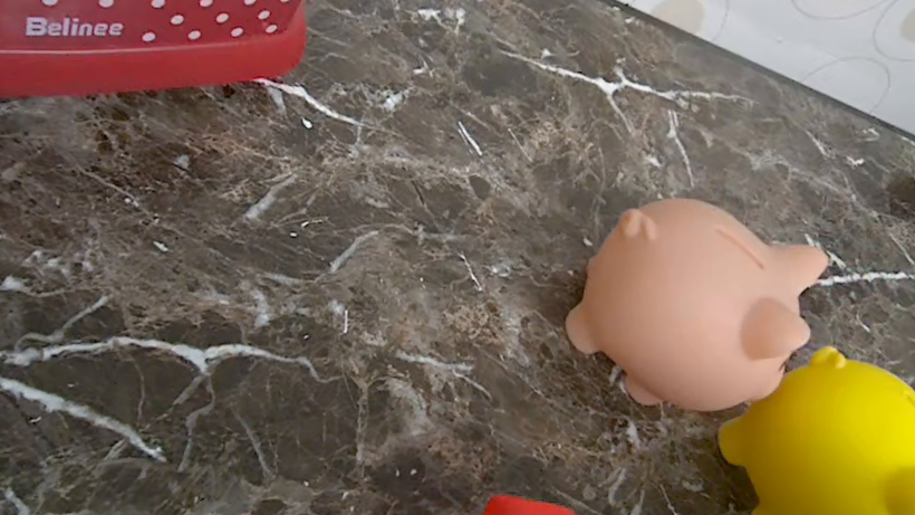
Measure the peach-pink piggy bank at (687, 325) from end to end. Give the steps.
True size ≈ 10.7 cm
Endpoints: (657, 402), (732, 217)
Size in the image = √((732 − 657)² + (402 − 217)²) = 200 px
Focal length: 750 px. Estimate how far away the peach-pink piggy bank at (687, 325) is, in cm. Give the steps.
Depth = focal length × true size ÷ size in the image = 750 × 10.7 ÷ 200 = 40.1 cm
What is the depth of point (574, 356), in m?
0.460
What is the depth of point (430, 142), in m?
0.489
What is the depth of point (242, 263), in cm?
39.3
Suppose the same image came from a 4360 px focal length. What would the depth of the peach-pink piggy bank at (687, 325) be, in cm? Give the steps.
Depth = focal length × true size ÷ size in the image = 4360 × 10.7 ÷ 200 = 233.3 cm
